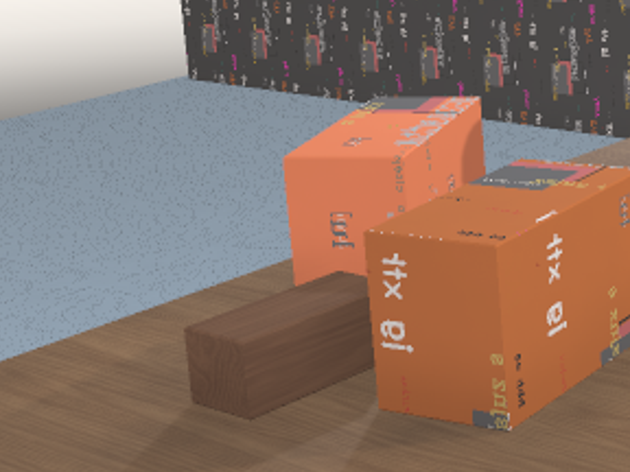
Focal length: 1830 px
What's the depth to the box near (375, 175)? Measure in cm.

88.4

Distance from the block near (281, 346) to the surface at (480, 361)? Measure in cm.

9.3

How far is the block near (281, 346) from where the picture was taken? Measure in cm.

77.8

